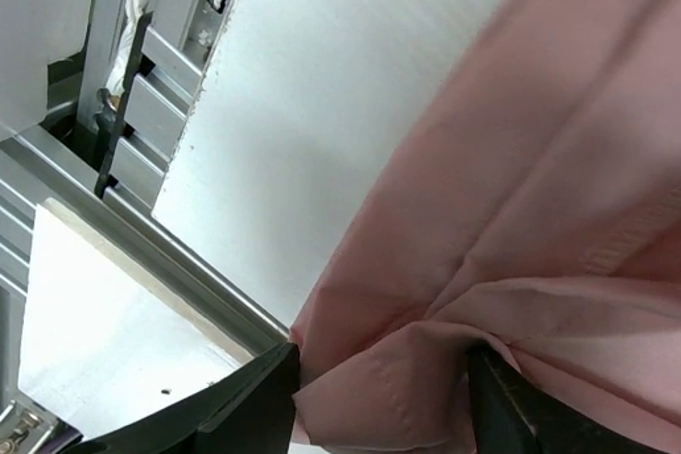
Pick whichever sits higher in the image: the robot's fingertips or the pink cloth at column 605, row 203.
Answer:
the pink cloth at column 605, row 203
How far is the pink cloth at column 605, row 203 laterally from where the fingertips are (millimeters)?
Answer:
48 millimetres to the right
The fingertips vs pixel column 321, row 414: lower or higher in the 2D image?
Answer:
higher
